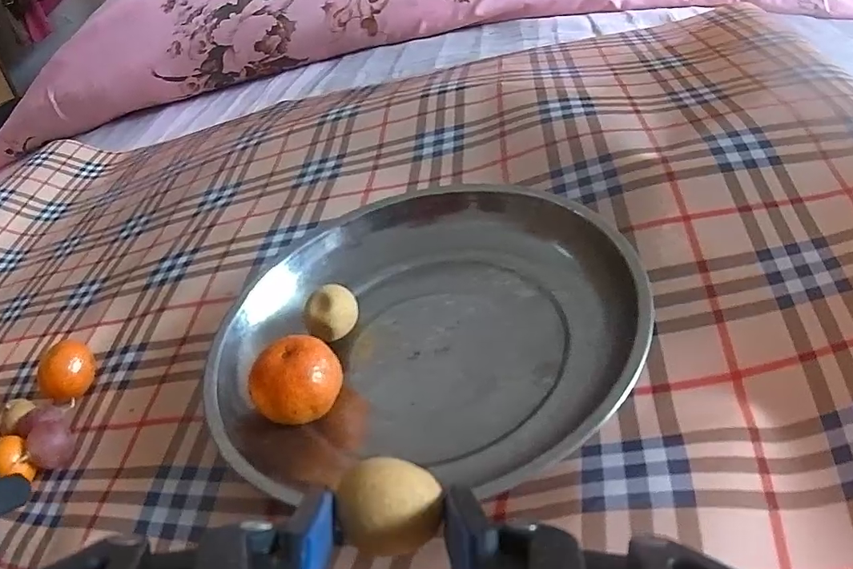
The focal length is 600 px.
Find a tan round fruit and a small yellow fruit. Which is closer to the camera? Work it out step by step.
Tan round fruit: pixel (389, 501), depth ≈ 13.1 cm
Small yellow fruit: pixel (331, 309), depth ≈ 29.8 cm
Comparison: 13.1 < 29.8
Closer to the camera: tan round fruit
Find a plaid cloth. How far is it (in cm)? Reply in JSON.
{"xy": [830, 418], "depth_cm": 18.9}
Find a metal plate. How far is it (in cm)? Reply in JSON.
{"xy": [500, 338], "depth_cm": 28.4}
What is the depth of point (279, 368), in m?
0.263
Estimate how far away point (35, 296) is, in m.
0.485
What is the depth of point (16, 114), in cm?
88.9
